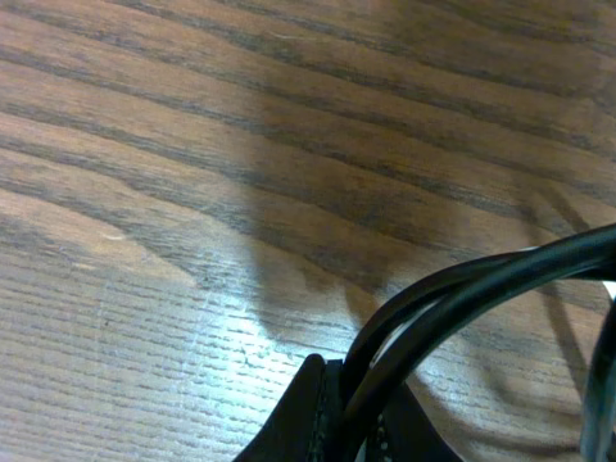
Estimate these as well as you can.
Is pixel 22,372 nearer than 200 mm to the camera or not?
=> Yep
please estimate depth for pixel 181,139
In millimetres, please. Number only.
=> 111
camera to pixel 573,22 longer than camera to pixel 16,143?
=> Nope
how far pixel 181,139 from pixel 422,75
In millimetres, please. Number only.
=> 63
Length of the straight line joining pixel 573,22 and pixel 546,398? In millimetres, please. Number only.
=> 101
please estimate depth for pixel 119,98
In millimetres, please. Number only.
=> 111
